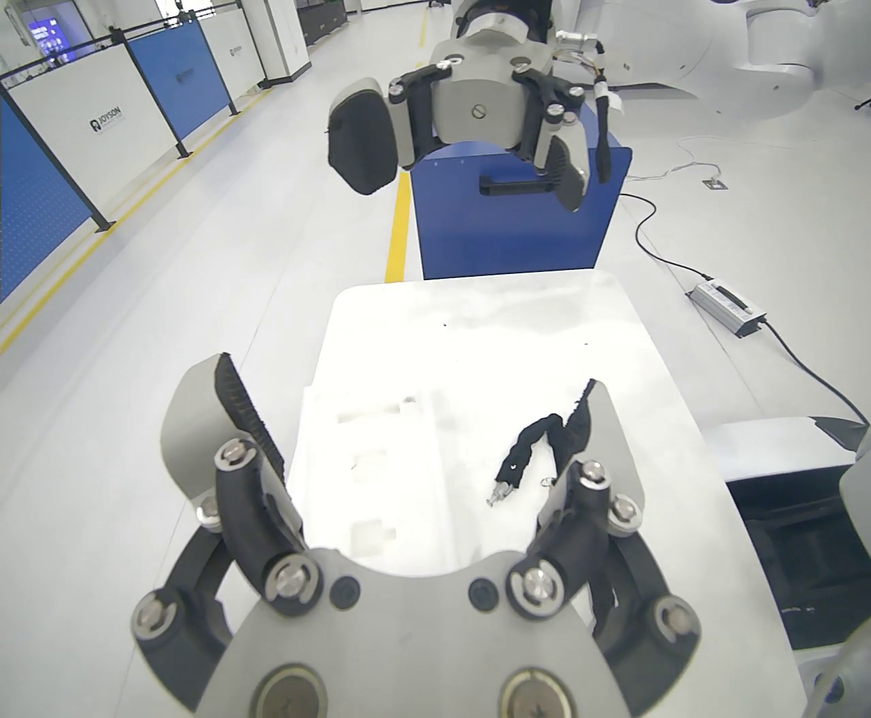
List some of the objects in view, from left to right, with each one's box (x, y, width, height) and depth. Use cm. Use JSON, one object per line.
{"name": "white partition panel", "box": [11, 46, 165, 163], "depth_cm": 246.0}
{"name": "blue partition panel", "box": [129, 22, 101, 117], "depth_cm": 317.4}
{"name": "white partition panel", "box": [200, 10, 65, 89], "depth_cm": 389.1}
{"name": "black cable with connector", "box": [594, 71, 18, 113], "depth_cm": 23.2}
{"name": "silver power adapter", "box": [687, 279, 79, 58], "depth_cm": 120.2}

